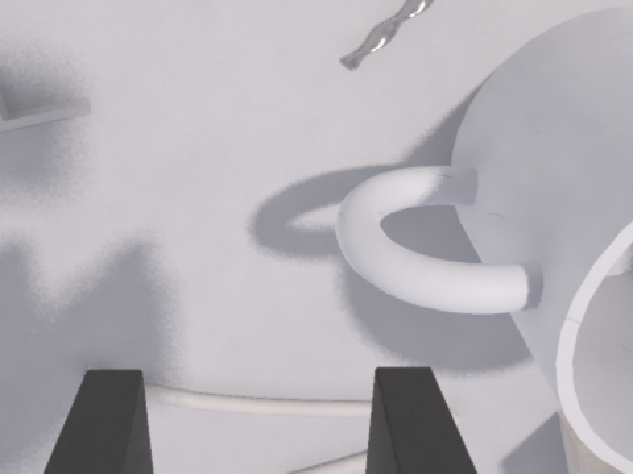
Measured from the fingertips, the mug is 8.1 centimeters away.
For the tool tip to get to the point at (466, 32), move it 5.3 centimeters right, 2.0 centimeters up and 12.1 centimeters forward.
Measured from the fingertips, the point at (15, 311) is 15.5 centimeters away.
